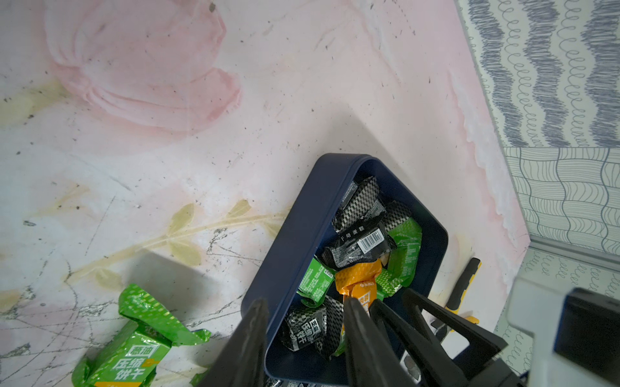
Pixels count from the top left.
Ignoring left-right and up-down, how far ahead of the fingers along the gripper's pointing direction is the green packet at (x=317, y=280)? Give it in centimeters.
Approx. 10 centimeters.

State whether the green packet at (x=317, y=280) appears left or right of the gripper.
Right for the green packet at (x=317, y=280).

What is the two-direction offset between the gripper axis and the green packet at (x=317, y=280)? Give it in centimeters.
It's 1 centimeter to the right and 9 centimeters down.

